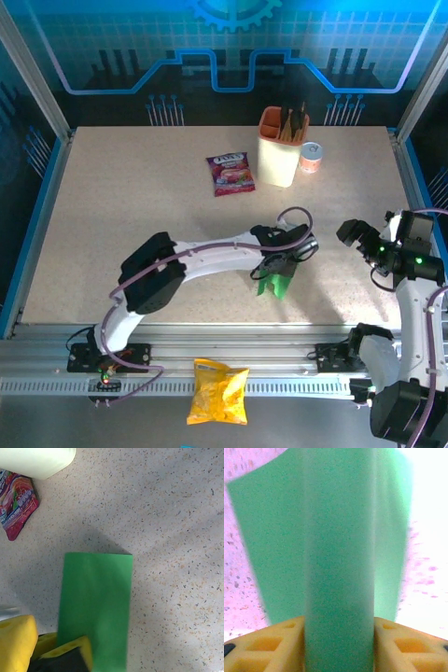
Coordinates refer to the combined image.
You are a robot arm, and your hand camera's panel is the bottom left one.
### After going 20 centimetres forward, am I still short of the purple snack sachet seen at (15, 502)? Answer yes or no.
Yes.

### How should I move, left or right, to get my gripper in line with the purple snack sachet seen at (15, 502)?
left

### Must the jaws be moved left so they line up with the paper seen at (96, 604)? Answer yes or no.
Yes.

